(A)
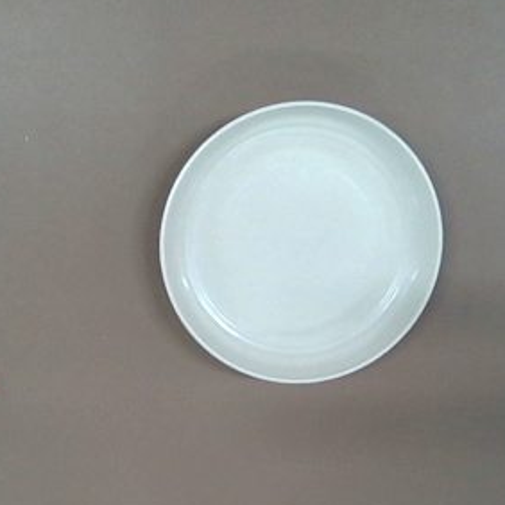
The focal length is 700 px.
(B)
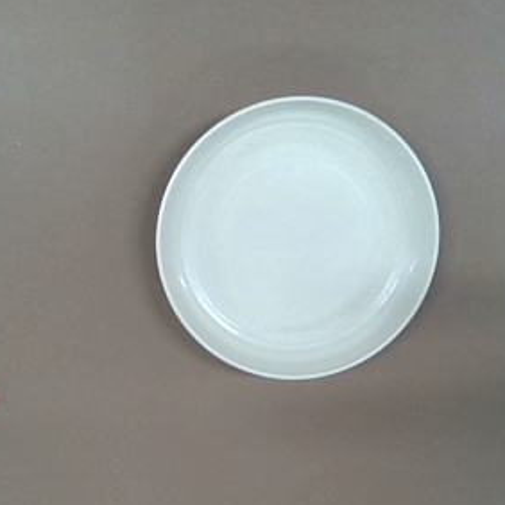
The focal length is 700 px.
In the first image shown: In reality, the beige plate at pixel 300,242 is twenty centimetres wide.
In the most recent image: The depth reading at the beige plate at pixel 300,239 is fifty centimetres.
